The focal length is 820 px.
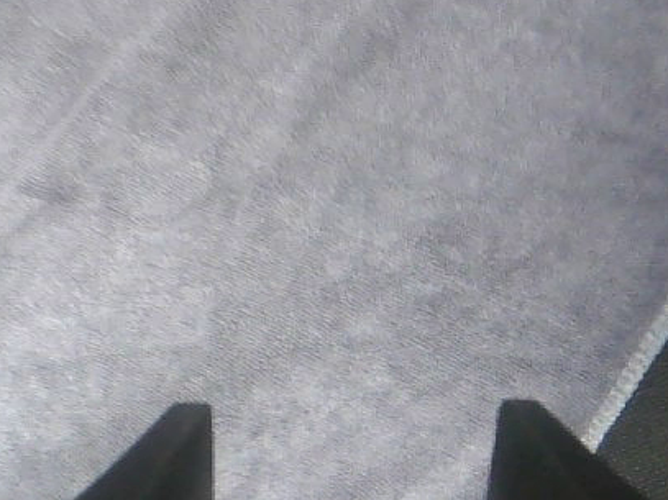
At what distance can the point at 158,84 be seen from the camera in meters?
0.280

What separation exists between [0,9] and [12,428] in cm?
14.7

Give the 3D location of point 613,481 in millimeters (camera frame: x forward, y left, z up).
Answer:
(93, -32, -26)

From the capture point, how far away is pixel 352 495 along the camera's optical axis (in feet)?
0.919

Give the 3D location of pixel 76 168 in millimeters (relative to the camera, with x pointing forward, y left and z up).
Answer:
(286, 89, 28)

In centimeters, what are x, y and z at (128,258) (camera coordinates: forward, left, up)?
(28.6, 7.1, -0.3)

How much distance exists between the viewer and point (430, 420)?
274mm

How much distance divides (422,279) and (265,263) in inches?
2.11

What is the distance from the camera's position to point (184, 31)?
0.277 metres

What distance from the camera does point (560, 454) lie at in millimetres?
98

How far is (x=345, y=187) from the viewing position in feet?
0.894

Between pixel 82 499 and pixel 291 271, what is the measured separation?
190 millimetres

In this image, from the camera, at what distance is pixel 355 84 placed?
10.61 inches

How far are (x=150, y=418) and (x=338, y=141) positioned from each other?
117 mm

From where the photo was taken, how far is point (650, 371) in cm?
26.3

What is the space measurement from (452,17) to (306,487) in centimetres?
16.5

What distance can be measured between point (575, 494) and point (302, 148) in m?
0.197

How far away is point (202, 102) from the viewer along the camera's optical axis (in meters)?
0.278
